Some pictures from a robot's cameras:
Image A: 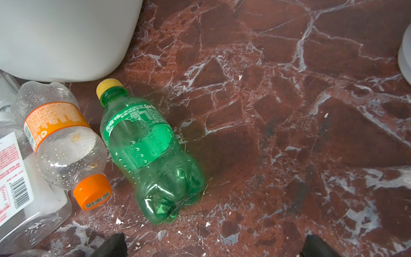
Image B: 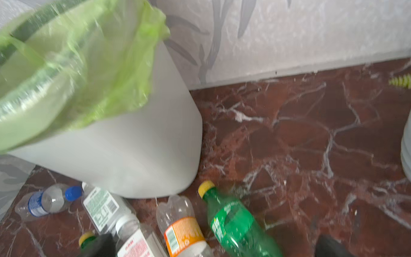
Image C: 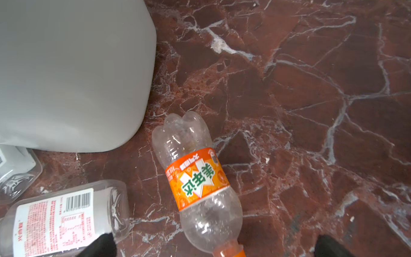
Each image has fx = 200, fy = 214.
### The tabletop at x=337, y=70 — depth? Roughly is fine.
about 253 millimeters

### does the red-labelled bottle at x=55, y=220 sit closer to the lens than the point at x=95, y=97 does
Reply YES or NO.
NO

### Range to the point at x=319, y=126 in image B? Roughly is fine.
about 370 millimeters

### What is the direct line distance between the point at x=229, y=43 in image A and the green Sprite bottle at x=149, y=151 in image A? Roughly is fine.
about 171 millimeters

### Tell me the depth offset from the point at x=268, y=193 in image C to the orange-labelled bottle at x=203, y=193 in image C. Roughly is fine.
about -43 millimeters

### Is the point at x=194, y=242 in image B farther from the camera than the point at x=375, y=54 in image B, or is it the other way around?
the point at x=375, y=54 in image B

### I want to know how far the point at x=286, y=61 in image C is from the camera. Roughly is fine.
about 268 millimeters

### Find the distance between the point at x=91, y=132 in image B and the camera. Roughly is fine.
about 221 millimeters

